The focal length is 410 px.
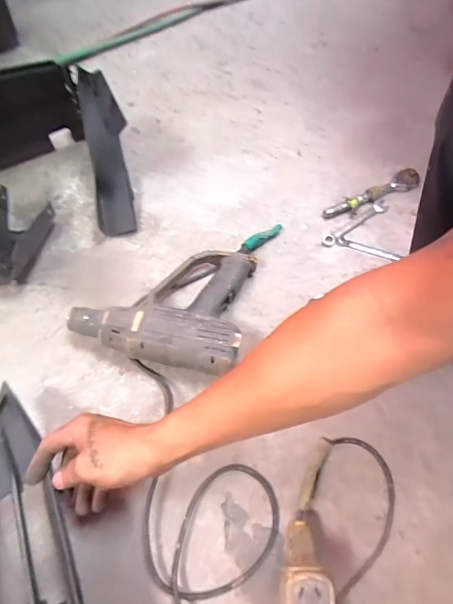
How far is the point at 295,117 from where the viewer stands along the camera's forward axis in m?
0.791

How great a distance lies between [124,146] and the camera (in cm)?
73.7

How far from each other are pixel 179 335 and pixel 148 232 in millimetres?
220

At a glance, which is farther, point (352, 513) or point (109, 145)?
point (109, 145)

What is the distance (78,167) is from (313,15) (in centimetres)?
60.8

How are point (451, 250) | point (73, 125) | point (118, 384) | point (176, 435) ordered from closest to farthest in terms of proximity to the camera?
1. point (451, 250)
2. point (176, 435)
3. point (118, 384)
4. point (73, 125)

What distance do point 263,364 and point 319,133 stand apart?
0.591 m

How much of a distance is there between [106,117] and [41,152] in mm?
229

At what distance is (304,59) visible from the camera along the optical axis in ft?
2.774

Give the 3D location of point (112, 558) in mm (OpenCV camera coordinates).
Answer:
(-131, 293, 466)

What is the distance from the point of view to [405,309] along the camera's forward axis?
0.268 meters

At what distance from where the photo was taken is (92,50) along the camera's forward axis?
83.9 centimetres

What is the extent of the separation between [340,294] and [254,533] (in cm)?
34.3

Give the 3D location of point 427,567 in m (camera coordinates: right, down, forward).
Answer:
(0.235, 0.310, 0.475)

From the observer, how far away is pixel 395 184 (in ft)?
2.300

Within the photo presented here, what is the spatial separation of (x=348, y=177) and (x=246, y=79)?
0.968ft

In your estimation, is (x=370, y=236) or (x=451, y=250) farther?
(x=370, y=236)

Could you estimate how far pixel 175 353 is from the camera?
1.714ft

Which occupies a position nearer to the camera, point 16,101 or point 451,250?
point 451,250

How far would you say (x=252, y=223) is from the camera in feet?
2.226

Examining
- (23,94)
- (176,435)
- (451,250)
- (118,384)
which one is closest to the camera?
(451,250)

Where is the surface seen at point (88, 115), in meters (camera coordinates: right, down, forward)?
(-0.202, -0.273, 0.596)

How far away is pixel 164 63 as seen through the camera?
2.649ft
